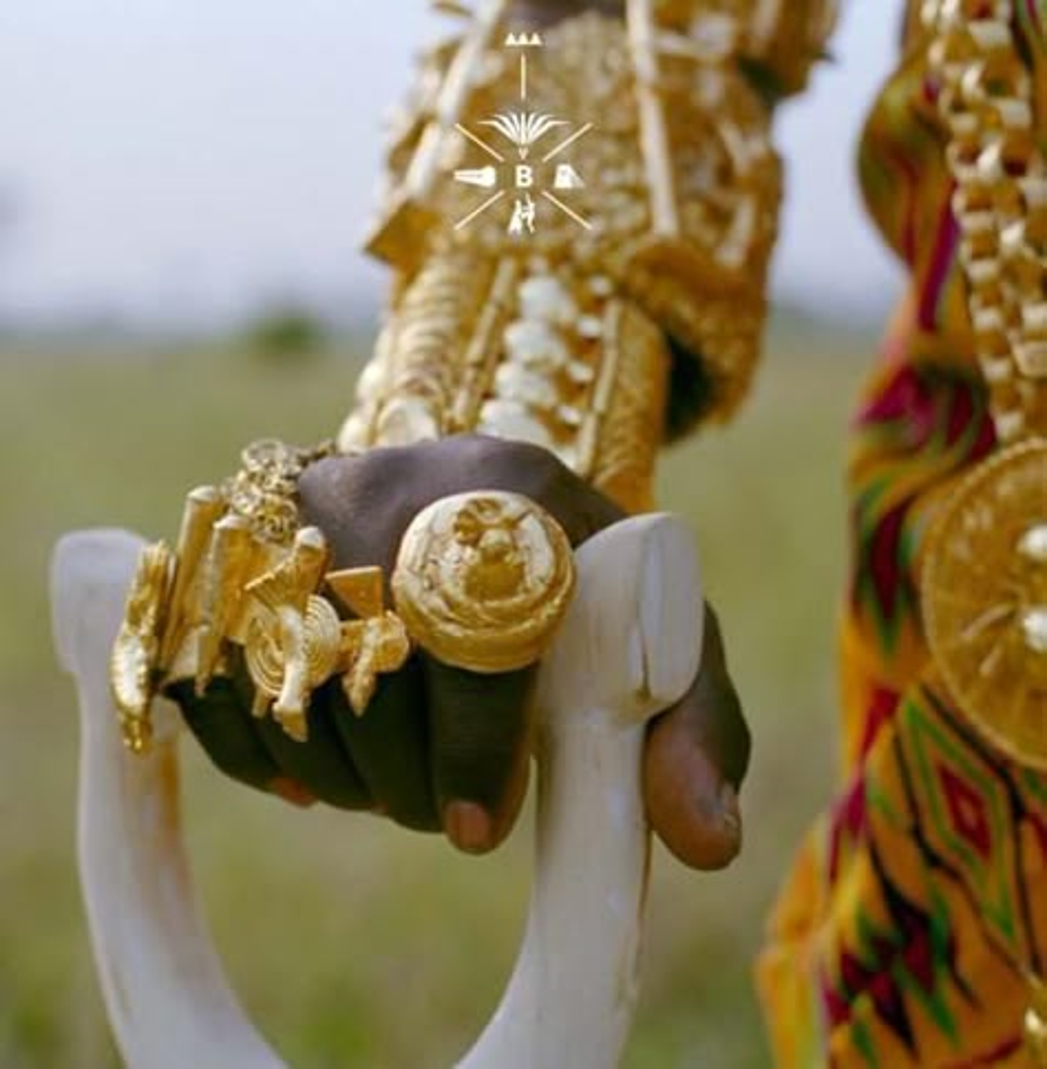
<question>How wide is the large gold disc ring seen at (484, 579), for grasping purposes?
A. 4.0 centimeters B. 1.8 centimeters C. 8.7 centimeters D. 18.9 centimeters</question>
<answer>A</answer>
